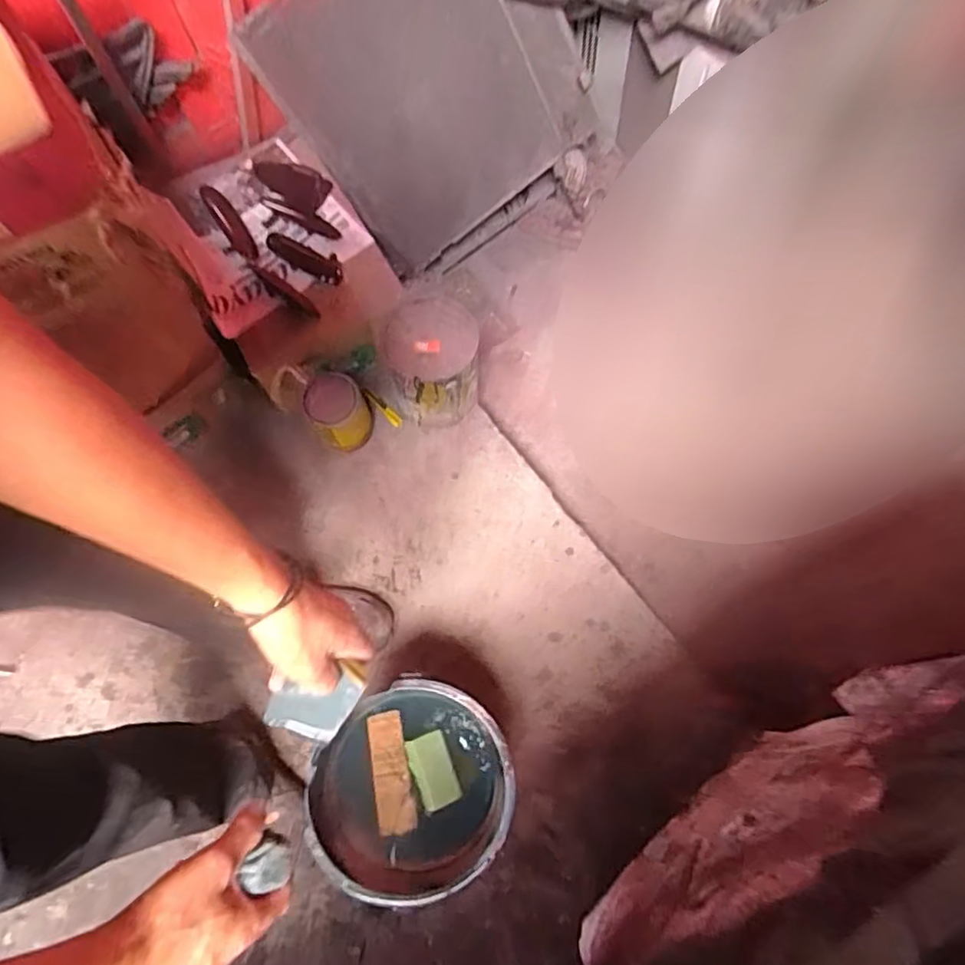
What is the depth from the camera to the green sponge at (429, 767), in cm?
90.0
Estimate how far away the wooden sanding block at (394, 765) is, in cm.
88.6
